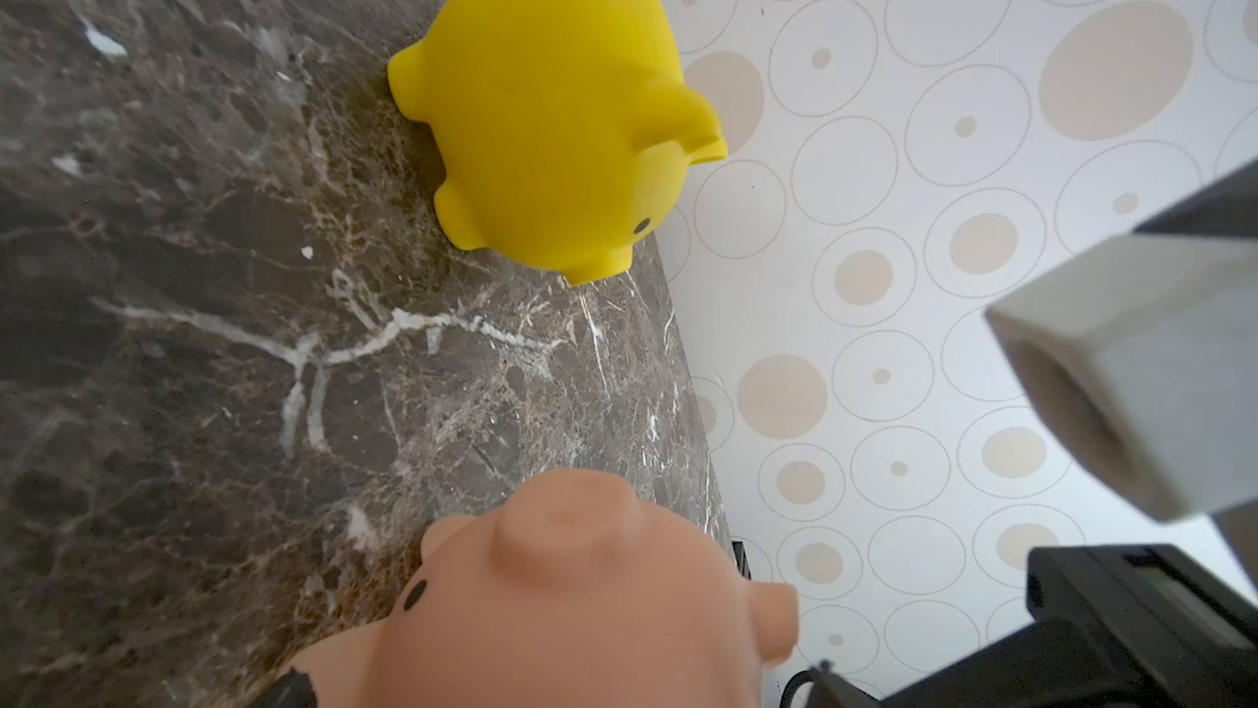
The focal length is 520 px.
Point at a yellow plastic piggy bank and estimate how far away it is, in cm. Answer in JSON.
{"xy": [541, 80], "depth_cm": 17.7}
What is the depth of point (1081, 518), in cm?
58.3
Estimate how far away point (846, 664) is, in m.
0.727
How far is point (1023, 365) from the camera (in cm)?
8.3
